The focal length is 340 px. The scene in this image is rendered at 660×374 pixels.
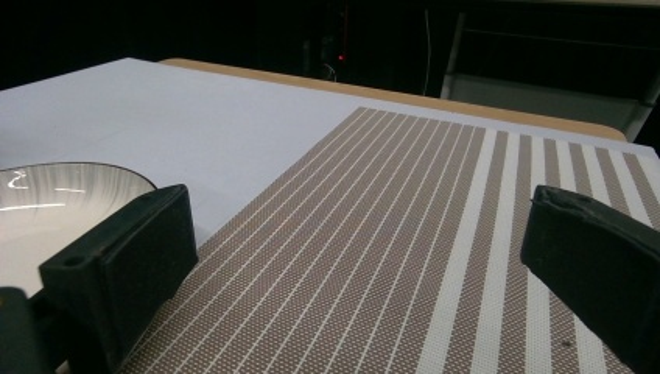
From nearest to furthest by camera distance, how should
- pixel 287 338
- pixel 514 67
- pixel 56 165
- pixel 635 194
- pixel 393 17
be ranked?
pixel 287 338, pixel 56 165, pixel 635 194, pixel 514 67, pixel 393 17

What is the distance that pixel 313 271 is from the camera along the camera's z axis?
8.10 inches

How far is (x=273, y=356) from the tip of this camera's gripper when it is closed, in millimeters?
97

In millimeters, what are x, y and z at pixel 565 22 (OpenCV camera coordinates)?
(890, -618, 1264)

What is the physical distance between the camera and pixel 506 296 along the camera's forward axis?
0.187 metres

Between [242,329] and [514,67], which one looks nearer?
[242,329]

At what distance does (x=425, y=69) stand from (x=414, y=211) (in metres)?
1.511

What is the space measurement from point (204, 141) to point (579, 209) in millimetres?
340

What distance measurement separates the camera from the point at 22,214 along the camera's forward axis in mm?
222

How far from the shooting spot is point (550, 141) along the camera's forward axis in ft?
1.122

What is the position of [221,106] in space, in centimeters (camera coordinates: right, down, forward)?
(-13.7, -10.2, 43.1)

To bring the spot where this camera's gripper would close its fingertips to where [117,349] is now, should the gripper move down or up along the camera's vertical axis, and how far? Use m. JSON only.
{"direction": "down", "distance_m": 0.023}

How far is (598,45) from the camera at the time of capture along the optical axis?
1242 mm

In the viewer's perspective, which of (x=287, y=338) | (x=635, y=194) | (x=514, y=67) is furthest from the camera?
(x=514, y=67)

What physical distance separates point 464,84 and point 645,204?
140.2 centimetres

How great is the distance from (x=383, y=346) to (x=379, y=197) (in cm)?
12.5

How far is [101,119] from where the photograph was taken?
40.0cm

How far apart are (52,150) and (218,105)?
18.1cm

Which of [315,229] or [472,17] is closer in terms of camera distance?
[315,229]

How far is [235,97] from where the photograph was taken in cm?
45.8

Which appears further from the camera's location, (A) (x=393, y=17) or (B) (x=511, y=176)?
(A) (x=393, y=17)

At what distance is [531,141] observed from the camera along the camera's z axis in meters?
0.342

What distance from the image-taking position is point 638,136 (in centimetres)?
127.8

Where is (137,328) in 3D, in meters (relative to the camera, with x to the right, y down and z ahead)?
(-0.037, 0.027, 0.064)

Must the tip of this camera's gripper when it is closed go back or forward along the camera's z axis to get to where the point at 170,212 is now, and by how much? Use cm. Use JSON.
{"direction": "back", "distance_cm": 3.6}

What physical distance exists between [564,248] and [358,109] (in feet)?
1.184

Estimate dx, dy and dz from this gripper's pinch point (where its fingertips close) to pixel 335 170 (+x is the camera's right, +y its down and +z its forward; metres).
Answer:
(-0.003, -0.021, 0.189)
